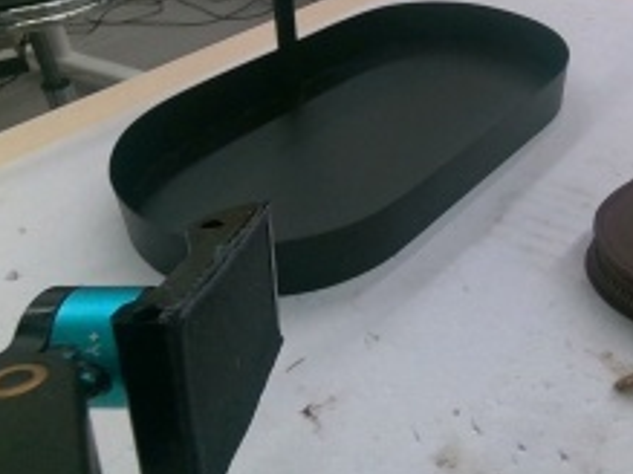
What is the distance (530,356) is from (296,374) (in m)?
0.089

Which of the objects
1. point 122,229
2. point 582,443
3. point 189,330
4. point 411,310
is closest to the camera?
point 189,330

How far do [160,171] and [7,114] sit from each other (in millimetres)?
1680

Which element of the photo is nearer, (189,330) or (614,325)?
(189,330)

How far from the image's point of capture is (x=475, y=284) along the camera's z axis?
265 mm

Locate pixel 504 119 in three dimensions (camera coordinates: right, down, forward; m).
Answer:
(0.097, -0.061, 0.314)

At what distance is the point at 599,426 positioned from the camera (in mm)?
205

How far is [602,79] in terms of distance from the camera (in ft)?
1.311

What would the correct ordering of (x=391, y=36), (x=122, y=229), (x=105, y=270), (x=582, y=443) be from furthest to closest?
(x=391, y=36)
(x=122, y=229)
(x=105, y=270)
(x=582, y=443)

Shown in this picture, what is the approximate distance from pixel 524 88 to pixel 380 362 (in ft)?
0.786

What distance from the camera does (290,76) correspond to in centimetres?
39.3

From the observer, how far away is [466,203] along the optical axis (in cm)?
31.0

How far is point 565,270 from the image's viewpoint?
0.265 meters

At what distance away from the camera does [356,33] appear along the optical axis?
43.3 cm

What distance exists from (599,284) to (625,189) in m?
0.047

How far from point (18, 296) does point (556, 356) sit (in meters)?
0.225

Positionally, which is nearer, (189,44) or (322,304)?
(322,304)

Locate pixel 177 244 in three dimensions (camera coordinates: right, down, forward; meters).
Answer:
(-0.054, 0.003, 0.264)

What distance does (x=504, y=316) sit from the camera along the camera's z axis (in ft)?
0.816

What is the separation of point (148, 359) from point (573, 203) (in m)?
0.272

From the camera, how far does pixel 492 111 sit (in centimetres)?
37.7

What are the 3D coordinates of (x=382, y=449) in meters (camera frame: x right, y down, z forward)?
(0.023, 0.072, 0.211)

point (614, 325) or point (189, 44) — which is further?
point (189, 44)
